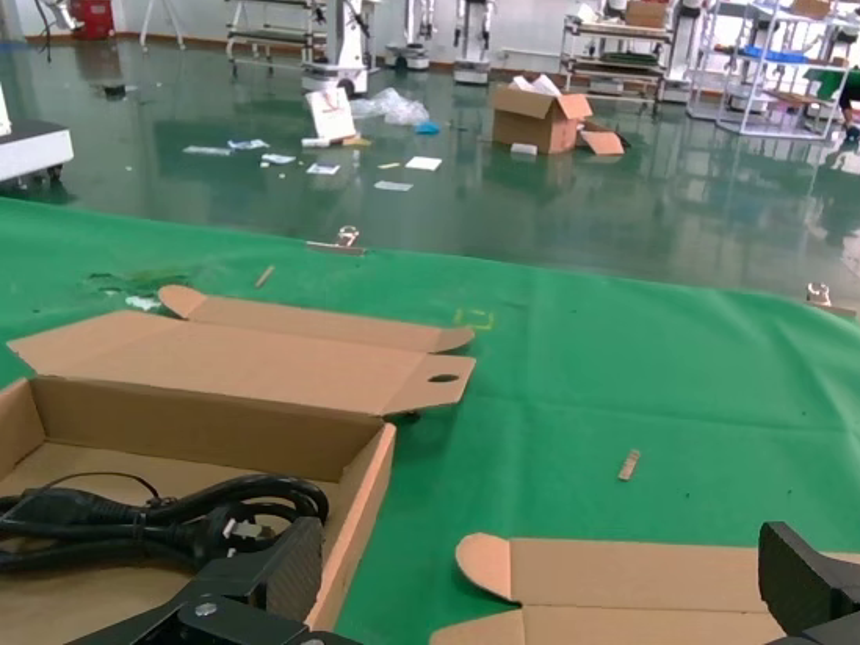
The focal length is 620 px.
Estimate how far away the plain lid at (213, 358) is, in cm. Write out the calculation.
Real size ≈ 31.8 cm
Edges: (31, 336), (462, 389)
Size in pixels = √((462 - 31)² + (389 - 336)²) = 434 px
Depth = focal length · real size / size in pixels = 620 · 31.8 / 434 = 45.4 cm
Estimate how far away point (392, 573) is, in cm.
34.4
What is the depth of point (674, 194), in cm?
376.0
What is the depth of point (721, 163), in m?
4.338
